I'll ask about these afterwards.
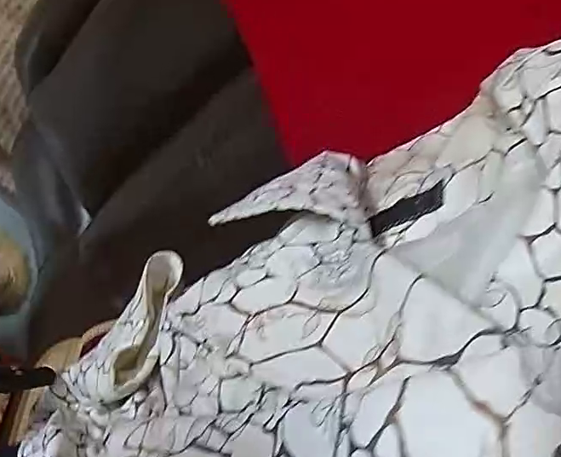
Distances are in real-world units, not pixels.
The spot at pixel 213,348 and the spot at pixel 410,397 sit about 13.6 cm from each other.
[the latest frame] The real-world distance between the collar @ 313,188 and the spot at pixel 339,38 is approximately 17.4 cm.
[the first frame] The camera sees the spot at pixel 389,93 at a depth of 39.4 cm.
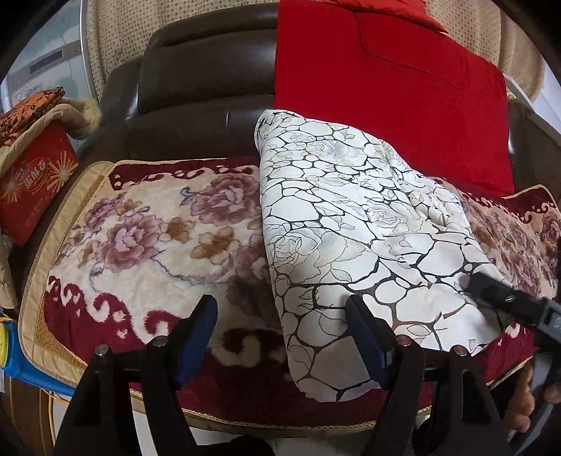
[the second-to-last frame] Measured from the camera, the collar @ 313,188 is 30.9 cm away.
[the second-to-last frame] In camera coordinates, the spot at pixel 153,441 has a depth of 28.0 cm.
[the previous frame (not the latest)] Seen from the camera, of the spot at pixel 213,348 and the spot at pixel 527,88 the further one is the spot at pixel 213,348.
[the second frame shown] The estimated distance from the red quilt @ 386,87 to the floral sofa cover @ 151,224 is 61.5 cm.
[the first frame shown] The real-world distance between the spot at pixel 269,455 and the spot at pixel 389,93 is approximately 28.5 cm.
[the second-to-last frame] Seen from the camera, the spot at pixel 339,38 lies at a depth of 41.5 cm.
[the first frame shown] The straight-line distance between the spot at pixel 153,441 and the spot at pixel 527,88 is 27.7 cm.
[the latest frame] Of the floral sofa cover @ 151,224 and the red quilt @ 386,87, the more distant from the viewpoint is the red quilt.
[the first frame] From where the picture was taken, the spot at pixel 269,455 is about 22.1 cm away.
